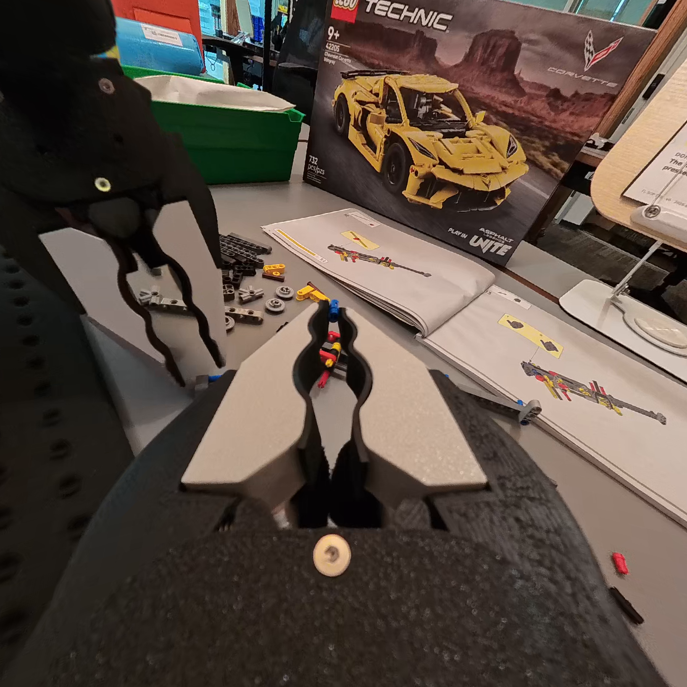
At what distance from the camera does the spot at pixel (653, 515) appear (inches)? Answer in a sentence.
The camera is 8.8 inches from the spot at pixel (653, 515).
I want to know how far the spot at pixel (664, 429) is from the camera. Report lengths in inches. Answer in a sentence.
It's 11.3 inches away.
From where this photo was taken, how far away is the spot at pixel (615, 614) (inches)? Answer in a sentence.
The spot at pixel (615, 614) sits about 1.9 inches away.
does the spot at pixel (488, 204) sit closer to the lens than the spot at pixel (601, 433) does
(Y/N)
N.
